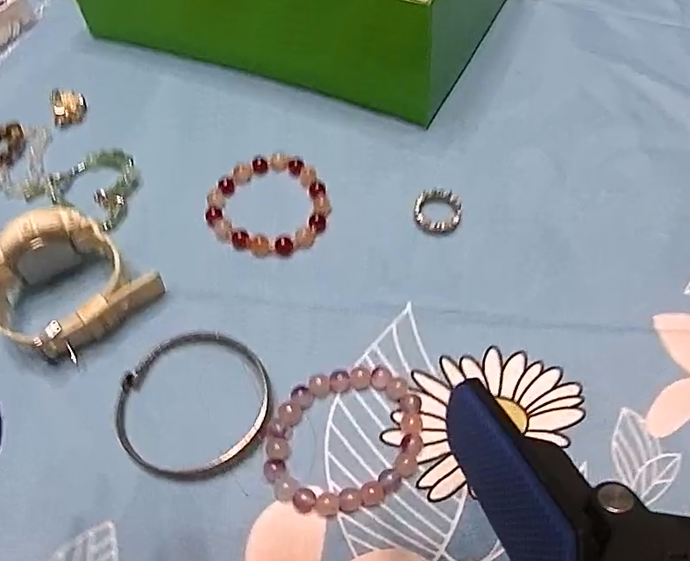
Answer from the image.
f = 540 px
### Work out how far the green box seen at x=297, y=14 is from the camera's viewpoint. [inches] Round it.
Approx. 10in.

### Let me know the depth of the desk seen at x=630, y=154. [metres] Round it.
Approx. 0.26m.

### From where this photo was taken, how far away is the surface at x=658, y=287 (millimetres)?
Approx. 215mm.

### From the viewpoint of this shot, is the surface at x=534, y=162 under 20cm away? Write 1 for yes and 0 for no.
0

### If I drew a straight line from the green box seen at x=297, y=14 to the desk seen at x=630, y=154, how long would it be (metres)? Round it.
Approx. 0.19m.

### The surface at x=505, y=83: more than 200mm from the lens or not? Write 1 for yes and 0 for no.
1

